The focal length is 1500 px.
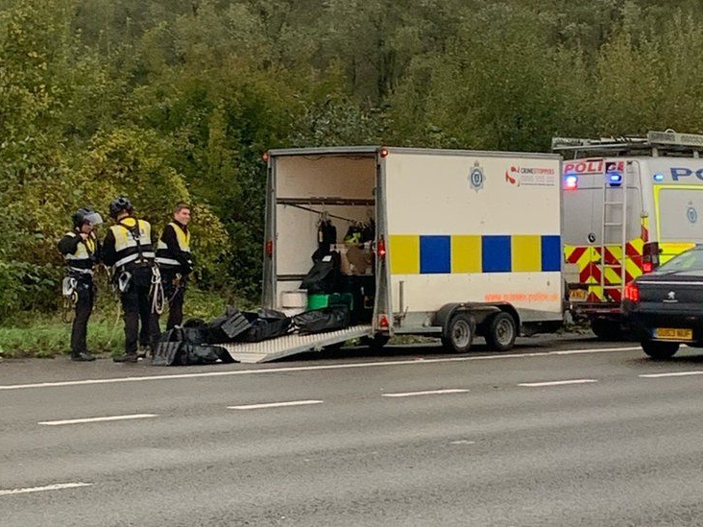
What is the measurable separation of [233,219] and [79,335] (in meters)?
11.9

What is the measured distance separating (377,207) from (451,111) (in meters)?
13.2

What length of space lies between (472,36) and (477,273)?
1309 centimetres

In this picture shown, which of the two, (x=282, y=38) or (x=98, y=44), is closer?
(x=98, y=44)

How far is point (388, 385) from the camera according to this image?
47.9 feet

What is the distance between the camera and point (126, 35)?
55.2 meters

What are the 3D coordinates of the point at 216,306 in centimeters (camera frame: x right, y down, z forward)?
(-209, 67, 2337)

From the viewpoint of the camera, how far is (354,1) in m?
56.6

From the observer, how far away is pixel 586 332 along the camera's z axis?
2348 centimetres

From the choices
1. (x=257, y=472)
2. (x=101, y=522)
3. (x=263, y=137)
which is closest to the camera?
(x=101, y=522)

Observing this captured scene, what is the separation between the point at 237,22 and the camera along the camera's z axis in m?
53.2

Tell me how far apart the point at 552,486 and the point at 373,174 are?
34.8ft

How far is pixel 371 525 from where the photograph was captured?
774 centimetres

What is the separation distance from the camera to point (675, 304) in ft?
56.0

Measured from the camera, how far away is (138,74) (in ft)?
144

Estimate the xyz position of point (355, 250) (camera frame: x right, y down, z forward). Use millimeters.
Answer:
(54, -167, 18688)

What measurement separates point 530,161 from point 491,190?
80 centimetres

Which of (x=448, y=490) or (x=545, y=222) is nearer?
(x=448, y=490)

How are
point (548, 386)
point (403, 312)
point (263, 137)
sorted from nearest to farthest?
point (548, 386), point (403, 312), point (263, 137)

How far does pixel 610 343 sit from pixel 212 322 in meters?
6.38

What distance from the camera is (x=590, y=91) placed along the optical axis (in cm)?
3178

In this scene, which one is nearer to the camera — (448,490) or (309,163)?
(448,490)

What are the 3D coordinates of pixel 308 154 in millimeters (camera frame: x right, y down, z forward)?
(-519, -1330, 18290)
